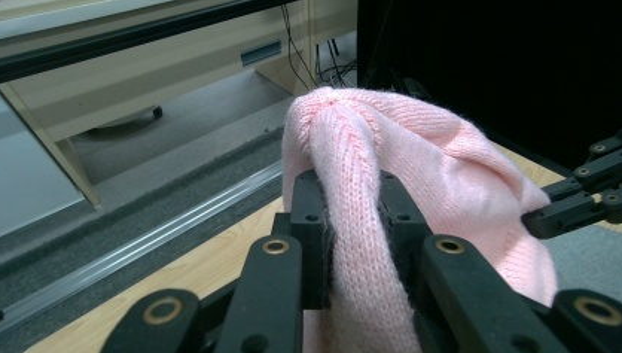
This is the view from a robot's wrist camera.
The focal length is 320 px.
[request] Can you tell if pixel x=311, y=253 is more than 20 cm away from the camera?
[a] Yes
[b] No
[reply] b
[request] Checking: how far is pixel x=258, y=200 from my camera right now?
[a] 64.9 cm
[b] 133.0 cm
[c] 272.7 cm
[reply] b
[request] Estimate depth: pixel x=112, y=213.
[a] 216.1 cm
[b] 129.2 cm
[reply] b
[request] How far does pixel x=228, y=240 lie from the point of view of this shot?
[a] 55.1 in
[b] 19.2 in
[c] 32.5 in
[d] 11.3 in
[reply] b
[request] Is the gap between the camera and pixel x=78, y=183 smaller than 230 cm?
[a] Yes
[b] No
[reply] a
